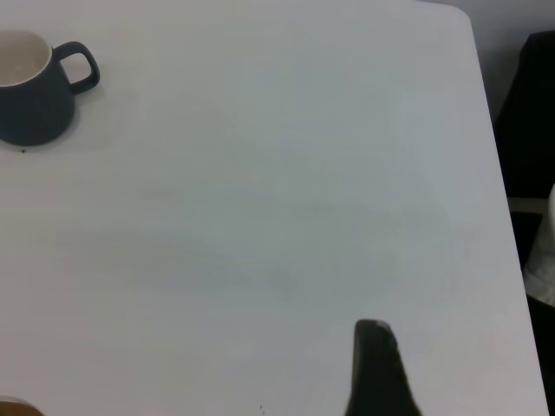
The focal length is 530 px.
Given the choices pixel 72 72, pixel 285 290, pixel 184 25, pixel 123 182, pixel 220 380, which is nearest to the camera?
pixel 220 380

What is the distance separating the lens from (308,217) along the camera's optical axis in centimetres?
52.8

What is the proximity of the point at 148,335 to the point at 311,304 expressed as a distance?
0.480 feet

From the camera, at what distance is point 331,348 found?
1.522ft

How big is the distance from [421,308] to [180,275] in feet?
0.738

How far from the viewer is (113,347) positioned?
44.7cm

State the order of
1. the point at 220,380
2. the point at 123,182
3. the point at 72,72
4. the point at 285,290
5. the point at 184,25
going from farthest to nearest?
1. the point at 184,25
2. the point at 72,72
3. the point at 123,182
4. the point at 285,290
5. the point at 220,380

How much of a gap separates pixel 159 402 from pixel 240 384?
6.7 cm

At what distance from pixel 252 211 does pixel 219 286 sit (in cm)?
8.7

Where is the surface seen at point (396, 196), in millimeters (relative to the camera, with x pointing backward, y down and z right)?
(-552, -17, 129)

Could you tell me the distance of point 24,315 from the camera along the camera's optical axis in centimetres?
45.3

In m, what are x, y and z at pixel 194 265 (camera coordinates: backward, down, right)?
(-0.491, 0.050, -0.073)

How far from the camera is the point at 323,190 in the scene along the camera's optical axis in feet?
1.794

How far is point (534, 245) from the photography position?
0.768 meters

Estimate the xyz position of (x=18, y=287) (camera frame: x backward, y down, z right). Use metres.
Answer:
(-0.466, 0.066, -0.222)

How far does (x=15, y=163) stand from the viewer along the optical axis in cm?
52.8

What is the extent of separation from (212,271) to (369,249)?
155 millimetres

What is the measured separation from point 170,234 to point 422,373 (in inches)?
10.27

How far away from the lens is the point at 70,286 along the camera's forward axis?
1.544 ft

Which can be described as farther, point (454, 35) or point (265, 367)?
point (454, 35)

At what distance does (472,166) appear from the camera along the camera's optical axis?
22.83 inches

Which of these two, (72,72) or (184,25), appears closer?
(72,72)
